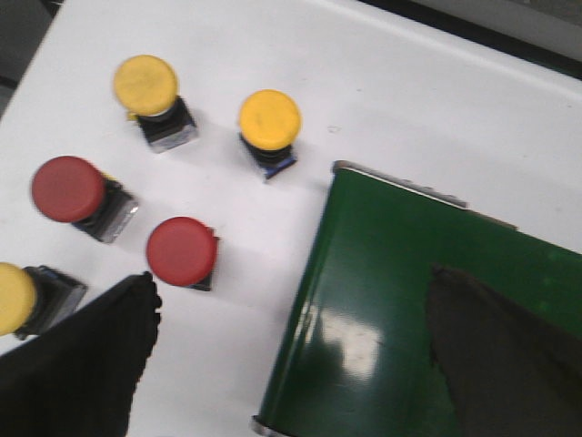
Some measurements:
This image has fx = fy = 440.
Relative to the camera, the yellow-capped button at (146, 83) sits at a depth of 26 cm.
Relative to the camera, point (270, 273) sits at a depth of 32 cm.
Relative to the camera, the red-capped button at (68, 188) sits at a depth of 25 cm.
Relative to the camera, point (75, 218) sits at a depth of 25 cm.
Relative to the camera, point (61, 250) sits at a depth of 31 cm.
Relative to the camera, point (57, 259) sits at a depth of 31 cm.
